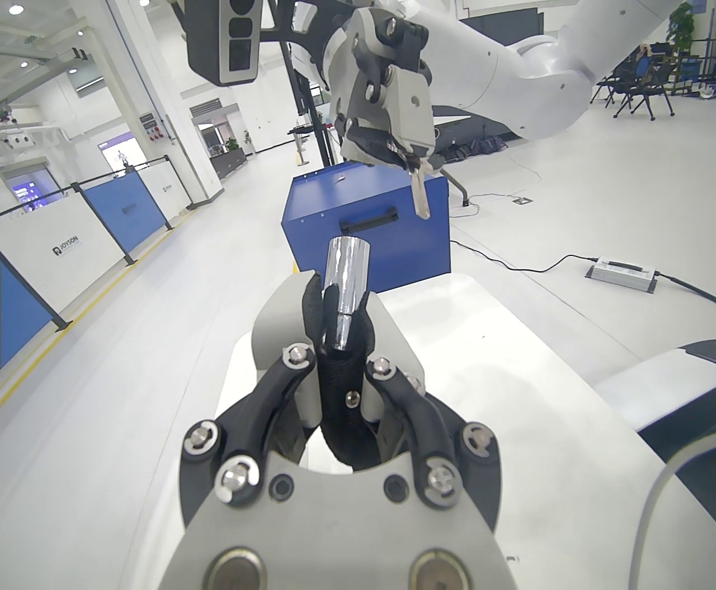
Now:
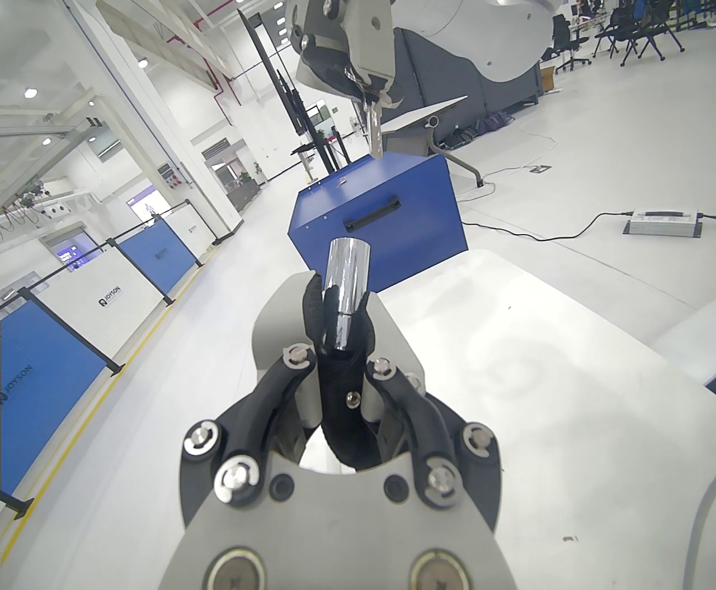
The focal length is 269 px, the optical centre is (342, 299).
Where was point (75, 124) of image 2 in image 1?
[58, 52]
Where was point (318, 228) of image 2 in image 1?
[312, 223]
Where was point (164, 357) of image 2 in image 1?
[118, 320]
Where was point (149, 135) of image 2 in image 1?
[137, 79]
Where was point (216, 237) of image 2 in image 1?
[191, 201]
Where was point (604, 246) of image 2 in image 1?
[566, 286]
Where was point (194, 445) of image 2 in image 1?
on the gripper
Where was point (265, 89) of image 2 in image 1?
[270, 57]
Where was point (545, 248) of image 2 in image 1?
[514, 277]
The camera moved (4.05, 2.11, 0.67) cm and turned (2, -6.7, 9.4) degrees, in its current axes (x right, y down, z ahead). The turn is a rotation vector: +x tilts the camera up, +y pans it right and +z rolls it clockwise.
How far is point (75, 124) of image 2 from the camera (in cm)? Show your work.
In image 1: (58, 52)
Lens distortion: too large to triangulate
Depth ≈ 436.2 cm
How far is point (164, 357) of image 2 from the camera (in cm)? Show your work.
In image 1: (118, 320)
Lens distortion: too large to triangulate
Depth ≈ 250.9 cm
